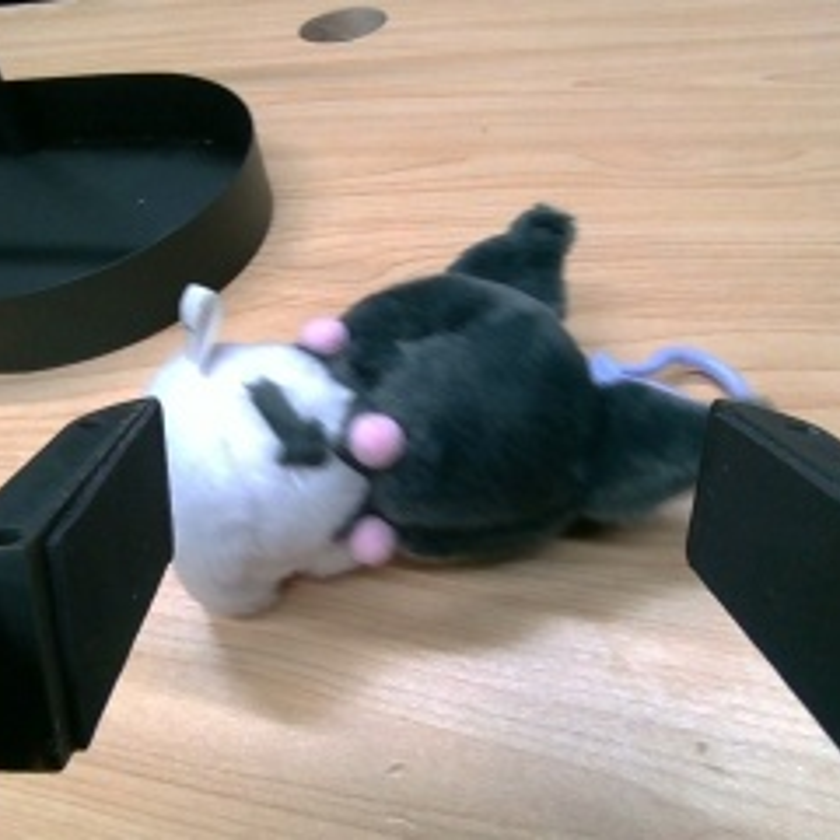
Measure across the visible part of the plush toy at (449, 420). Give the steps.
Actual size ≈ 6.2 cm
Edge pixels: (416, 282), (482, 558)
Size in the image = √((482 - 416)² + (558 - 282)²) = 284 px
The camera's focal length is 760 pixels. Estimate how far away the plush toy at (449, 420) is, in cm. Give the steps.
Distance from the camera = focal length · actual size / size in the image = 760 · 6.2 / 284 = 16.6 cm
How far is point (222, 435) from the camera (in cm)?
15.1
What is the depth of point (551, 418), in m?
0.156
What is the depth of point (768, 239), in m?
0.240
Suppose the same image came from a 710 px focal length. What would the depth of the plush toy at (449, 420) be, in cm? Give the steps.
Distance from the camera = focal length · actual size / size in the image = 710 · 6.2 / 284 = 15.5 cm
